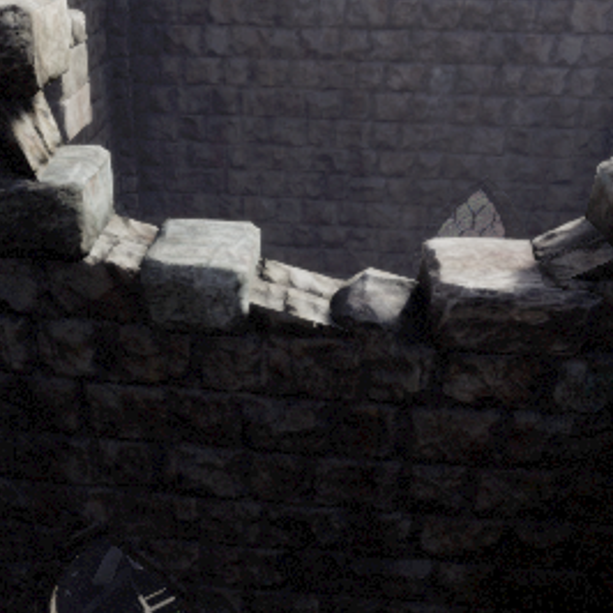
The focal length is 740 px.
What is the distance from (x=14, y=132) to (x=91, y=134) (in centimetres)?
789

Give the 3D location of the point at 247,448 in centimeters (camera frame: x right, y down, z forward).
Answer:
(-44, 104, 522)

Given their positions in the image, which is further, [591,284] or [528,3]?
[528,3]

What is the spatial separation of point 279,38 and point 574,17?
4.62m

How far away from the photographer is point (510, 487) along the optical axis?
5313 mm

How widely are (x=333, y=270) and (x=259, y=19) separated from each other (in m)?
4.62

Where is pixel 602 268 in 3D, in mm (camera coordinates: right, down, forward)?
(1697, -181, 4597)

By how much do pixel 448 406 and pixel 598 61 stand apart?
9913mm

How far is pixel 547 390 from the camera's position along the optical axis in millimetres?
4958

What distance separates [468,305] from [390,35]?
30.5 ft

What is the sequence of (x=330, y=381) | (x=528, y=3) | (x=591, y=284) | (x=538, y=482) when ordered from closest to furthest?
(x=591, y=284), (x=330, y=381), (x=538, y=482), (x=528, y=3)

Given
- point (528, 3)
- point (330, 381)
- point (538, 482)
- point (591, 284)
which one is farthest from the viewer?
point (528, 3)

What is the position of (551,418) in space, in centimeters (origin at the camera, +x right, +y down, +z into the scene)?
(160, 78, 505)

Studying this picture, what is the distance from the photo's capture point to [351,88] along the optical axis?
13240mm

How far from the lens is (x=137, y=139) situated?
13.6 metres

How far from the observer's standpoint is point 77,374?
5.02m

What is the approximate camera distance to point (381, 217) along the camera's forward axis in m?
14.2

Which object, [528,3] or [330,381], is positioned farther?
[528,3]

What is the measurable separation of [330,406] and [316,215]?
948cm

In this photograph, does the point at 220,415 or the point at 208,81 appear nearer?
the point at 220,415

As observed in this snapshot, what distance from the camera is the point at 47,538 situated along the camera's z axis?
570 cm

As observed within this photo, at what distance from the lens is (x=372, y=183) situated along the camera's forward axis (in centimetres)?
1392

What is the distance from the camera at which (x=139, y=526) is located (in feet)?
18.3
